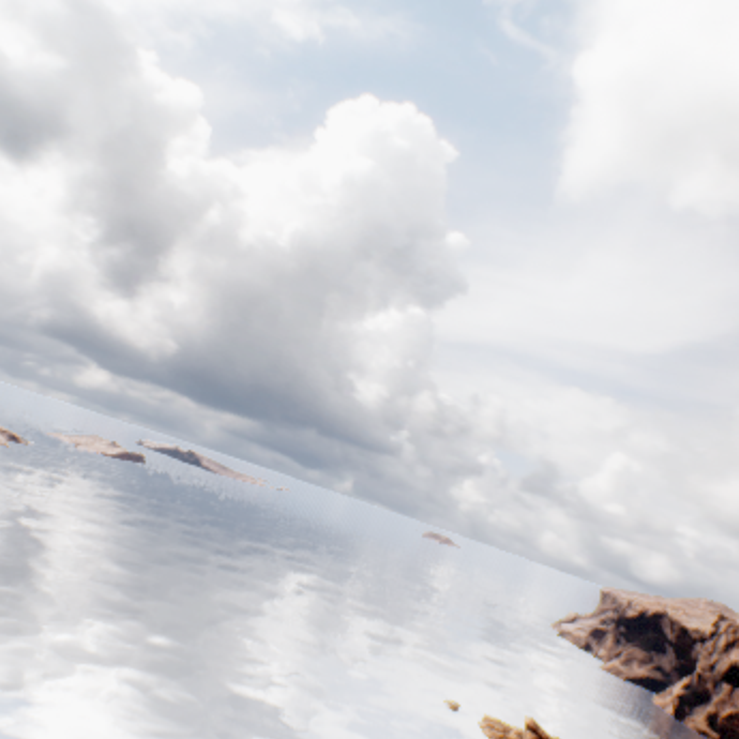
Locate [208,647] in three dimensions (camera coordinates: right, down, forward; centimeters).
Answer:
(-1411, 2401, 5887)

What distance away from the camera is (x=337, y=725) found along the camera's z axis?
2045 inches

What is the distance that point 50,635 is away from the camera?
49226mm

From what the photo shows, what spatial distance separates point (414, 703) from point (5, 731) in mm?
38589

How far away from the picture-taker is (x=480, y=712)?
68.6 metres

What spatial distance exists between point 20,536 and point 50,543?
326 cm

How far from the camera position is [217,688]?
1989 inches

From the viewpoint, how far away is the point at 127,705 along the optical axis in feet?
140

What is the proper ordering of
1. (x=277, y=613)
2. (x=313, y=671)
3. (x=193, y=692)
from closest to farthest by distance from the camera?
(x=193, y=692) → (x=313, y=671) → (x=277, y=613)

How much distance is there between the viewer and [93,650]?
4939cm

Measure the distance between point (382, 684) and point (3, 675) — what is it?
119 feet

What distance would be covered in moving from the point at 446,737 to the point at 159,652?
2435cm

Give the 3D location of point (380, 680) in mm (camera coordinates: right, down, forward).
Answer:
(599, 29967, 67253)

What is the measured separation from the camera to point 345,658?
7044cm

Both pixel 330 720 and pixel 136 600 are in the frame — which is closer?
pixel 330 720

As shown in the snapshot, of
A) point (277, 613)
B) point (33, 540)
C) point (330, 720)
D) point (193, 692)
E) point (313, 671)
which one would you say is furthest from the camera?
point (277, 613)

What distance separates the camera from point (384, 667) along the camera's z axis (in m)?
72.5

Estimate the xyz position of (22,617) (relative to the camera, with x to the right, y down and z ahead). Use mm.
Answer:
(-26320, 18812, 50539)

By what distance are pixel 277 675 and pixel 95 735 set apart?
73.4ft

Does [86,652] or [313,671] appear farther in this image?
[313,671]

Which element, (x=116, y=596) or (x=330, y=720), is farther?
(x=116, y=596)

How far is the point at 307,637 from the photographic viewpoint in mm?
73498

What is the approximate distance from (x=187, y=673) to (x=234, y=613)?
70.5 feet
